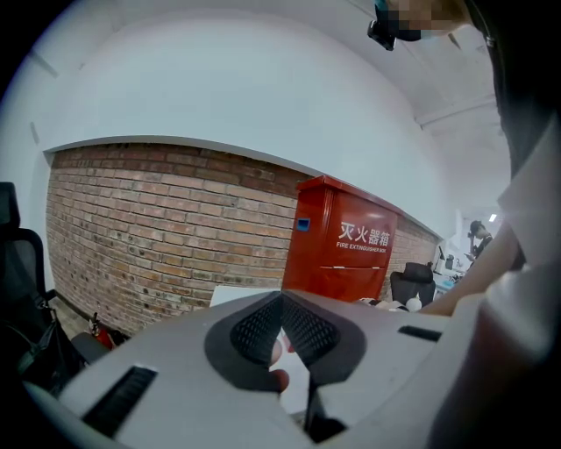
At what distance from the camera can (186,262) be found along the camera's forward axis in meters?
0.600

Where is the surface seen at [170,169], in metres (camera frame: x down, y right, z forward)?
(-0.287, -0.560, 0.539)

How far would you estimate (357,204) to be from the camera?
322 millimetres

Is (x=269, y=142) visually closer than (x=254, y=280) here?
Yes

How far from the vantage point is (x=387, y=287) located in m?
1.101

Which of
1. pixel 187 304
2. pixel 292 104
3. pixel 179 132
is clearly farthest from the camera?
pixel 187 304

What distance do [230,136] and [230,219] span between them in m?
0.392

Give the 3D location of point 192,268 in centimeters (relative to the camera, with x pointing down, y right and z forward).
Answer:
(23.2, -46.1, 61.1)

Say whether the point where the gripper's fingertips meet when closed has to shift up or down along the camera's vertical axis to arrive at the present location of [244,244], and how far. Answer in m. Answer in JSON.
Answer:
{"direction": "down", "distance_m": 0.047}

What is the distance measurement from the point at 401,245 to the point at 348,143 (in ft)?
4.087

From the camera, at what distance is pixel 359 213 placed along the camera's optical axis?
0.327 metres

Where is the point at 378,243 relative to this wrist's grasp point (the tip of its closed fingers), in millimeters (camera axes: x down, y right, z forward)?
(4, 301, 246)

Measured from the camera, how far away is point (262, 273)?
0.719 meters

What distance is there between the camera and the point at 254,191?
26.49 inches

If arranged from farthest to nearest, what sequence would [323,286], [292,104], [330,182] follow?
[292,104] > [323,286] > [330,182]

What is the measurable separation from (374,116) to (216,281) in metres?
1.582

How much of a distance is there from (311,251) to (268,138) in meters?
0.516

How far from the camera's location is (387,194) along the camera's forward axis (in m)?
0.793

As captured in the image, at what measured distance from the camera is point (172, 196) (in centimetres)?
55.7

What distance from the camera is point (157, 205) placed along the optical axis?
1.756 feet

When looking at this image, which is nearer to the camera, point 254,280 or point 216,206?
point 216,206

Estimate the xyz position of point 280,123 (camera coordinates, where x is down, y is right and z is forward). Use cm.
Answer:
(-48.7, 0.4, 54.0)

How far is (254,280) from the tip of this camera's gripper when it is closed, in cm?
66.8

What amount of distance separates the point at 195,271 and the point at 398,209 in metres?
0.942

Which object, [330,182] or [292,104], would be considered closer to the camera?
[330,182]

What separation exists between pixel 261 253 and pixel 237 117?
684 mm

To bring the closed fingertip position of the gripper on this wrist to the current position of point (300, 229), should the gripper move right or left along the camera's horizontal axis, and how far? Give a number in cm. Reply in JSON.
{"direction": "right", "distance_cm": 5.7}
